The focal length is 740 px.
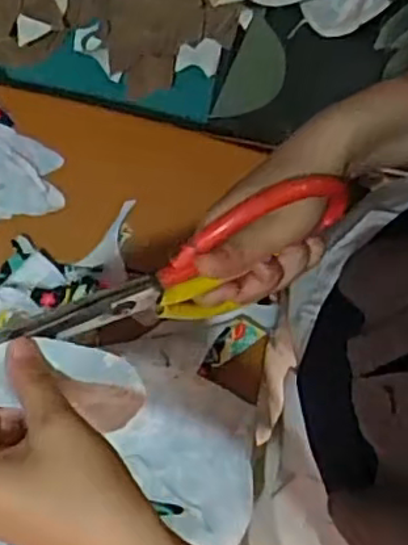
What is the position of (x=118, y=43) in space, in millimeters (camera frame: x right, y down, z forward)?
(-83, -222, 713)

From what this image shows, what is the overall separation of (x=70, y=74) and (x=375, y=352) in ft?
1.522

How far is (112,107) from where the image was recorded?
2.363ft

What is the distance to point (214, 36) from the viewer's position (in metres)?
0.715

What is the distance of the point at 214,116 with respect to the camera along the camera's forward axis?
0.708m

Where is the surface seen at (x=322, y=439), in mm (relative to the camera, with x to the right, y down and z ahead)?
(74, 104, 465)

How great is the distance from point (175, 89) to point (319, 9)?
0.724 ft

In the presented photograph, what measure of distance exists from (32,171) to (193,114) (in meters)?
0.185

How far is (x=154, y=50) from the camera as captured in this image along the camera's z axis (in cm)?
71.8

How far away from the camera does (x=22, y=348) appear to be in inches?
13.54

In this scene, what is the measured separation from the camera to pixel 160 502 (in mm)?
552

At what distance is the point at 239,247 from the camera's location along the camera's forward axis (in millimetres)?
358

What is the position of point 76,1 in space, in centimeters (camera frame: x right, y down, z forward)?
(-12.6, -26.7, 72.2)

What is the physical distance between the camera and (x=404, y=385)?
329 millimetres

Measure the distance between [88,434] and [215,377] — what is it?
0.875 ft

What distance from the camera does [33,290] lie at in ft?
1.895

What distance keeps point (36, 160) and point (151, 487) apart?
0.278 meters
